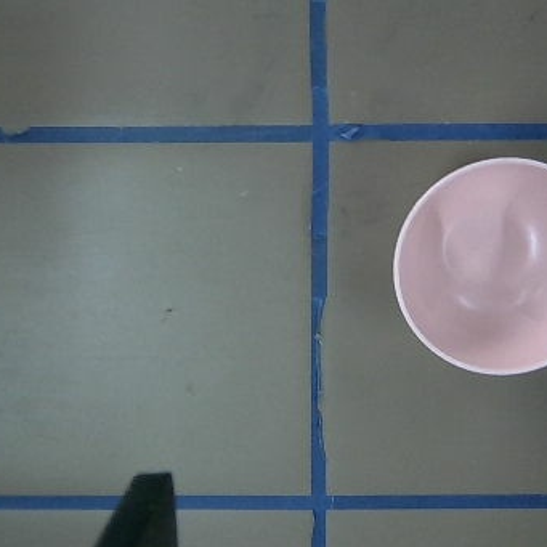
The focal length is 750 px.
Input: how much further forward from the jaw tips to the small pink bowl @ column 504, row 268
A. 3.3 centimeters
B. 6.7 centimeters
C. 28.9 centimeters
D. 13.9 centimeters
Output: C
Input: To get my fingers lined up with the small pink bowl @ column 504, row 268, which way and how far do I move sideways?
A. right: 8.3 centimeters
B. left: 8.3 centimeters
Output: A
